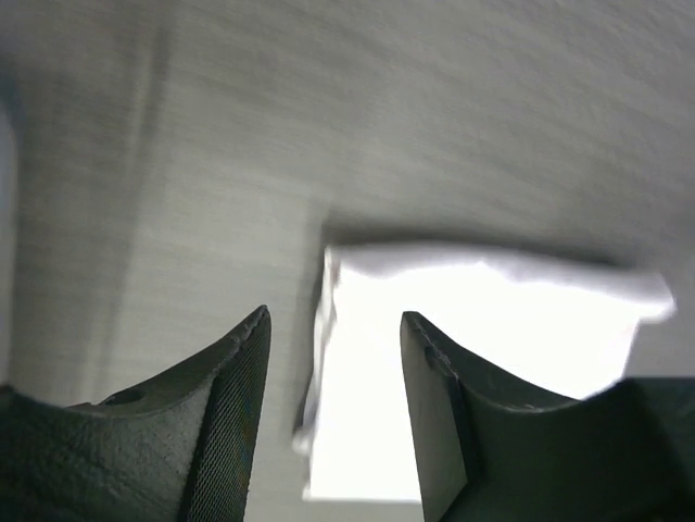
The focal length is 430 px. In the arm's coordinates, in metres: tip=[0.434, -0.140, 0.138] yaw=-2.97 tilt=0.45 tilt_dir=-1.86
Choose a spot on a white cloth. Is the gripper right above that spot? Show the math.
White cloth: at (556, 321)
Where the gripper would land: (299, 207)
Gap right in the image: about 0.174 m
Gap up in the image: about -0.087 m
Image right, in the arm's axes = (cos(yaw), sin(yaw)) = (cos(-2.97), sin(-2.97)) = (-0.985, -0.171)
Image up, in the arm's axes = (-sin(yaw), cos(yaw)) = (0.171, -0.985)
Move = gap right * image right + gap up * image up = 0.174 * (-0.985, -0.171) + (-0.087) * (0.171, -0.985) = (-0.186, 0.056) m
New position = tip + move = (0.434, -0.140) + (-0.186, 0.056) = (0.248, -0.084) m
Distance to move = sqrt((-0.186)^2 + 0.056^2) = 0.194 m
Lined up (within 0.02 m)? 0.194 >= 0.02, so no
